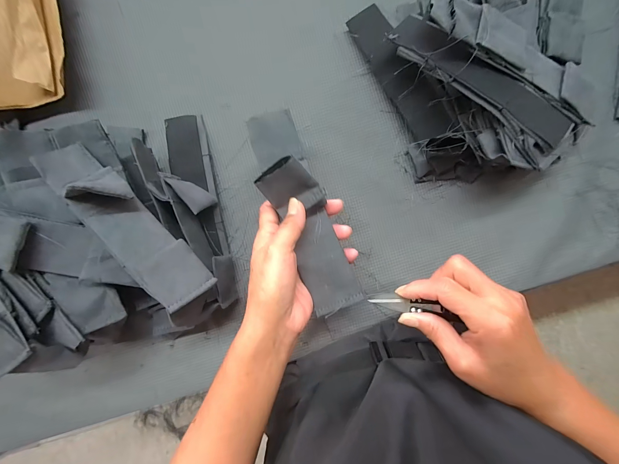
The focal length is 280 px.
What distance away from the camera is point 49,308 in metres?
0.242

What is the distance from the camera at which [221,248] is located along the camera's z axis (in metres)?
0.327

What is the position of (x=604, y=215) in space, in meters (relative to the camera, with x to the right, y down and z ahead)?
(0.338, -0.019, 0.322)

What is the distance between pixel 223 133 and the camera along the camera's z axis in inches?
13.10

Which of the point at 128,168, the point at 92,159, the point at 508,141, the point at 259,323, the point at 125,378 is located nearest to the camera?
the point at 259,323

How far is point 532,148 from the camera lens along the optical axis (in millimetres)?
242

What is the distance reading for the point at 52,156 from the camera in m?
0.262

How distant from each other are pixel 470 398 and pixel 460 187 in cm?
22.0

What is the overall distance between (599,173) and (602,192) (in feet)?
0.072

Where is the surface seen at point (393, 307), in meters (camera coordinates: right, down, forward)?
(0.070, 0.063, 0.234)

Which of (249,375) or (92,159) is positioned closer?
(249,375)

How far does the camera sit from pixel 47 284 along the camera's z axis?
0.829ft

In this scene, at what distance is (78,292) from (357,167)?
0.308 m

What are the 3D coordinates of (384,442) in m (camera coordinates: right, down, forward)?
(0.043, 0.121, 0.161)

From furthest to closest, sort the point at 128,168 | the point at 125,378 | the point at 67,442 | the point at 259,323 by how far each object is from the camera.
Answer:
the point at 67,442 → the point at 125,378 → the point at 128,168 → the point at 259,323

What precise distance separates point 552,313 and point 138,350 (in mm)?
1408

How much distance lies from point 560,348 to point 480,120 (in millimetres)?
1301

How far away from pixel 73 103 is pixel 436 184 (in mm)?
442

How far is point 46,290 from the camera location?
24.9cm

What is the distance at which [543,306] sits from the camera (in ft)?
3.622

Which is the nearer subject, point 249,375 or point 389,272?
point 249,375

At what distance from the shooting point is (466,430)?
18.2 centimetres
